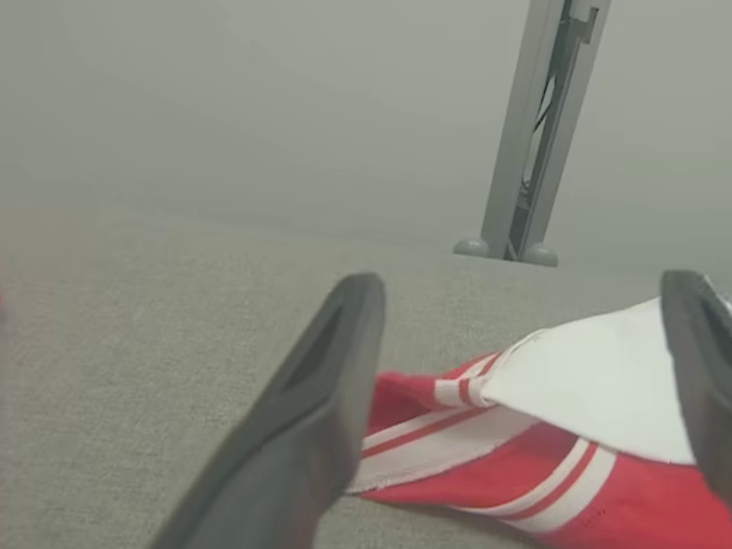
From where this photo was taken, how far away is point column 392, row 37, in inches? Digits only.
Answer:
25.2
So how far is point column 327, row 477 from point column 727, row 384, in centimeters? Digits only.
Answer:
4.7
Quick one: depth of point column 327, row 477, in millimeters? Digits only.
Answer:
84
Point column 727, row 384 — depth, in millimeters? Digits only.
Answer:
73
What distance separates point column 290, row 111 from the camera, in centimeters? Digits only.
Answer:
68.9
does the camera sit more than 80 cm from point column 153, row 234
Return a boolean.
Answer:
False
